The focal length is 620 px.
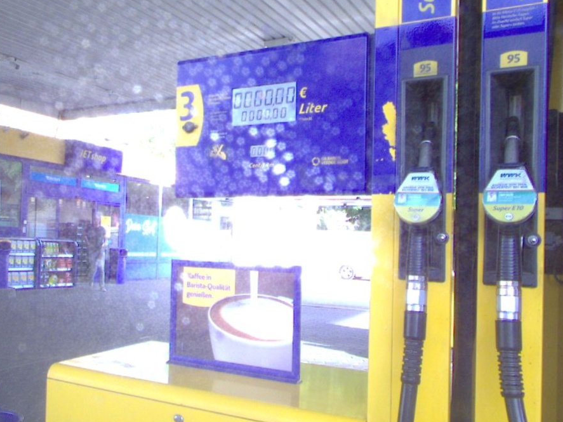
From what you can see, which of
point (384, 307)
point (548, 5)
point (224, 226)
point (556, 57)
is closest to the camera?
point (548, 5)

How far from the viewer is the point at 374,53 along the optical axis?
4.83ft

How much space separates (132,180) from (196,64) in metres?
16.5

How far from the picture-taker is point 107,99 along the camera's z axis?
15.5 meters

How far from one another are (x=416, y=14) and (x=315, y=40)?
20cm

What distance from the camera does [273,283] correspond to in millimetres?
21082

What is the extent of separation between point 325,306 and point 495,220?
1395 cm

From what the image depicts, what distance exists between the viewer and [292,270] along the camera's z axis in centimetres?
2879

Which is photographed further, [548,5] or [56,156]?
[56,156]

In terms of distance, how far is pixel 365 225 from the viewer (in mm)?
1232

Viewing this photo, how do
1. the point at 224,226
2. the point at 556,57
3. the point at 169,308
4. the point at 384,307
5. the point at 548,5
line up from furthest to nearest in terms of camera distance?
the point at 224,226 → the point at 384,307 → the point at 169,308 → the point at 556,57 → the point at 548,5

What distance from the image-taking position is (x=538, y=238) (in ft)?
3.89

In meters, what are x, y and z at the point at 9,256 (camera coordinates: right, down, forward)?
(-5.36, 0.86, 11.61)

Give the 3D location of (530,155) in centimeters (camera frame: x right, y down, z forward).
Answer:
(47, -10, 132)

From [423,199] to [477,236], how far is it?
7.8 inches

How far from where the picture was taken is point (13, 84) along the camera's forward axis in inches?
543

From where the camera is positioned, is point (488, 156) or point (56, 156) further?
point (56, 156)

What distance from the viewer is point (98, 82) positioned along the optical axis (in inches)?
541

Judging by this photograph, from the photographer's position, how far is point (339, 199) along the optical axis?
1507 millimetres

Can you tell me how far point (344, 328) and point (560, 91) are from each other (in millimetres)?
10029

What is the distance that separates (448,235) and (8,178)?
18.8 metres

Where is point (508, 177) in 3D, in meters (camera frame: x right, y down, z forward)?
(0.37, -0.05, 1.12)

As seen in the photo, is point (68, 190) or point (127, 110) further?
point (127, 110)
